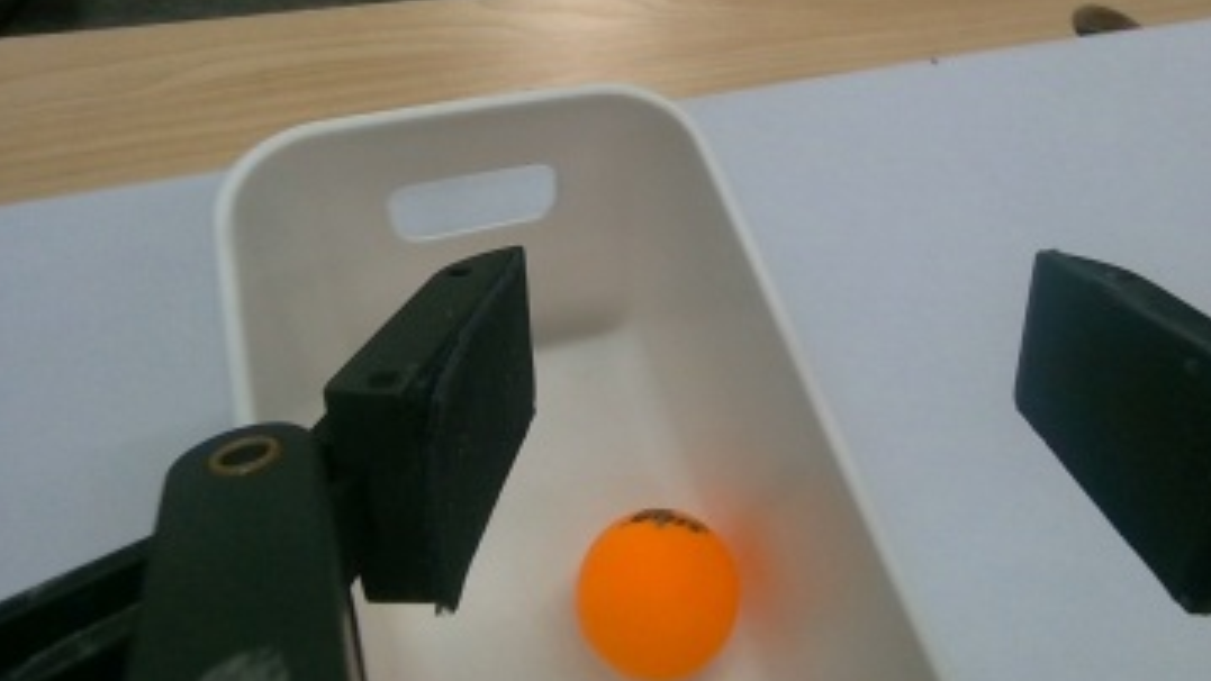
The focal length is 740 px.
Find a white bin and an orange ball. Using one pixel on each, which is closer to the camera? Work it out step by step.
White bin: at (780, 328), depth ≈ 14.5 cm
Orange ball: at (659, 595), depth ≈ 18.6 cm
Compare the depths: 14.5 < 18.6
Closer: white bin
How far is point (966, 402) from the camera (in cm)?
25.9
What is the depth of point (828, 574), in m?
0.148
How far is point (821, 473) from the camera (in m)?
0.141
